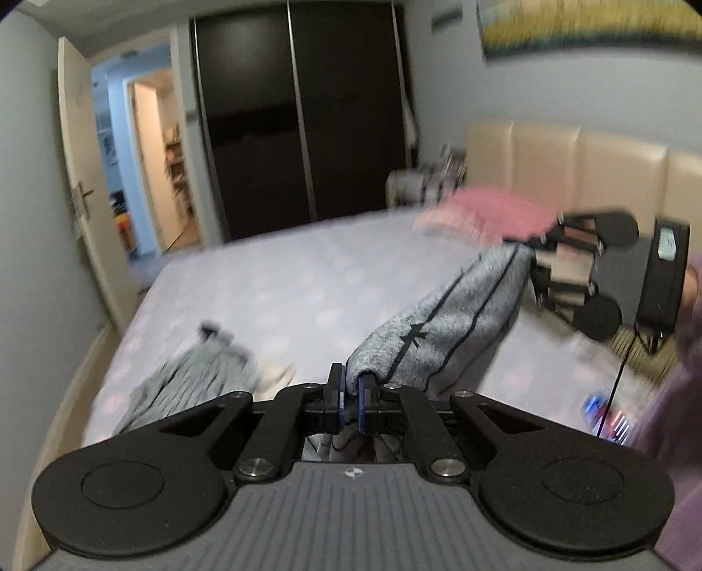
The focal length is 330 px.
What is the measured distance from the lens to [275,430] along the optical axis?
0.074 metres

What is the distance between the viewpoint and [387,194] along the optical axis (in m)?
2.711

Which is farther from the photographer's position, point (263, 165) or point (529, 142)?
point (263, 165)

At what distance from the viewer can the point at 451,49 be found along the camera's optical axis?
176.6 centimetres

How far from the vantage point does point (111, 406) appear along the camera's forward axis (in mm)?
640

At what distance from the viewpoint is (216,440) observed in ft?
0.216

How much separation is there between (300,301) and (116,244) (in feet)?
6.542

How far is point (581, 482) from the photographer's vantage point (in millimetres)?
46

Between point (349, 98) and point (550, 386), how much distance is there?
253.4cm

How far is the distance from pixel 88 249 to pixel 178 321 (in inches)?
49.25

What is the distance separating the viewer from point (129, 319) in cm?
200.3

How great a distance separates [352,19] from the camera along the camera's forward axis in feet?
6.608

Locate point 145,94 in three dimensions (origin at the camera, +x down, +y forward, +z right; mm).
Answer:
(-2429, 2847, -2565)

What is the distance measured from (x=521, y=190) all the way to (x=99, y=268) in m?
2.602

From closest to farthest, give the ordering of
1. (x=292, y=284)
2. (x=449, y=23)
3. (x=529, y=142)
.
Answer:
(x=292, y=284)
(x=529, y=142)
(x=449, y=23)

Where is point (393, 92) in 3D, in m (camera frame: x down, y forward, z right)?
(-1.703, 2.398, 0.336)

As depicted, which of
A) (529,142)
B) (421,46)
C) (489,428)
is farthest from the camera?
(421,46)

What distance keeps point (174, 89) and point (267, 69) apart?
2.471 ft

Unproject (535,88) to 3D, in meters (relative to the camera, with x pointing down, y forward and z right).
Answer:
(-1.064, 1.263, 0.949)

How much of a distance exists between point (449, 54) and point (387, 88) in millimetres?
694

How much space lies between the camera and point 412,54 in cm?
223.8

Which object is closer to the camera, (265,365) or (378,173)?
(265,365)

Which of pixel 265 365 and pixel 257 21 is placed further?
pixel 257 21
